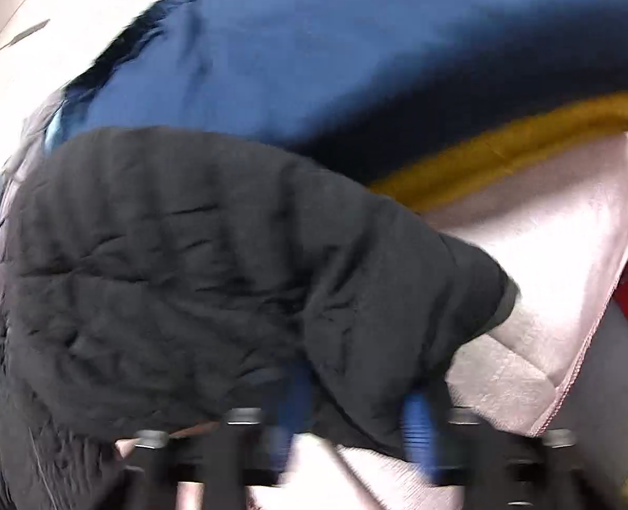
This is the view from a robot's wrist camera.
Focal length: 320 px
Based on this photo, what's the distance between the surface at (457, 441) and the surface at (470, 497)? around 0.019 m
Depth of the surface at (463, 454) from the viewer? around 0.061 m
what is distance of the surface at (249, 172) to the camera around 0.096 m
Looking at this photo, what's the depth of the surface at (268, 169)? around 0.096 m
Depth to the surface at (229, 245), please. around 0.103 m
